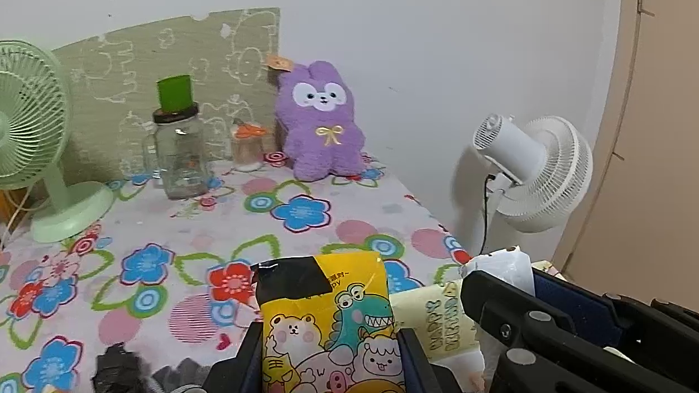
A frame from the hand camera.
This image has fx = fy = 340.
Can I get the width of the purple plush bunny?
Maybe 11.6 centimetres.
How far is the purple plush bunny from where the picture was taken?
Approximately 52.3 centimetres.
